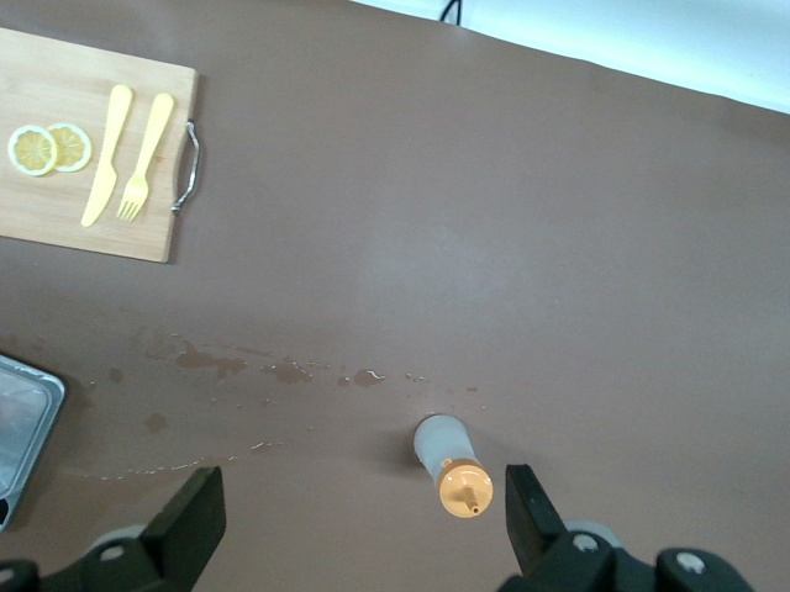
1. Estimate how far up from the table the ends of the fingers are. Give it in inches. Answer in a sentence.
The drop is 17.8 inches.
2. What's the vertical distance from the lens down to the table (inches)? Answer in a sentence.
The camera is at 24.2 inches.
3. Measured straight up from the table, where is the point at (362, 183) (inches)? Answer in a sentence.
Its height is 0.0 inches.
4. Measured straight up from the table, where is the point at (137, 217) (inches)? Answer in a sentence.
It's 0.7 inches up.
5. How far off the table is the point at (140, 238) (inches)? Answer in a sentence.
It's 0.7 inches up.
